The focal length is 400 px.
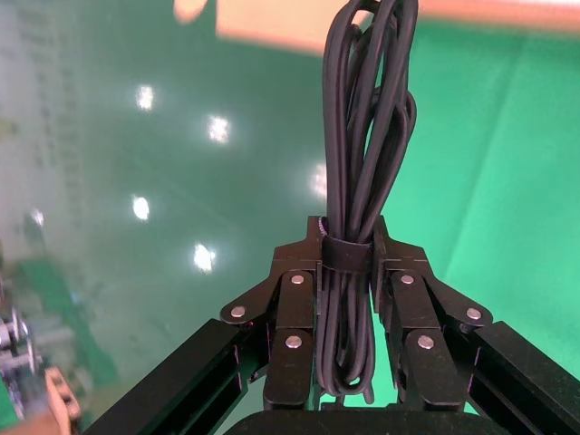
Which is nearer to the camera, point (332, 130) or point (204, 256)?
point (332, 130)

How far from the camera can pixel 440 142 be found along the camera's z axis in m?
0.292

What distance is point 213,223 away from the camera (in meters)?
0.503

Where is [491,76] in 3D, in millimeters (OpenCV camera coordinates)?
(139, -98, 261)

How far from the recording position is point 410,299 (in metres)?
0.109

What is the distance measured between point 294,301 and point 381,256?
0.134ft

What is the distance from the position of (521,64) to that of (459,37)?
48 mm

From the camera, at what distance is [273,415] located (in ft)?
0.229

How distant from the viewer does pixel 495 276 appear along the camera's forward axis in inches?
11.09

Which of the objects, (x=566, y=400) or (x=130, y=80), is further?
(x=130, y=80)

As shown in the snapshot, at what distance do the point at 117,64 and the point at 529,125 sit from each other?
560 mm

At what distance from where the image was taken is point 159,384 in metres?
0.086

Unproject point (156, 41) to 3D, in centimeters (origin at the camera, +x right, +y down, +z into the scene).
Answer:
(-16.9, -22.5, 52.0)

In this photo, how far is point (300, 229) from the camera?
40.2 cm

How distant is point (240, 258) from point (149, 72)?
0.282 metres

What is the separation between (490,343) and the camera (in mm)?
93

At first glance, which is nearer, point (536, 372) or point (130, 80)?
point (536, 372)
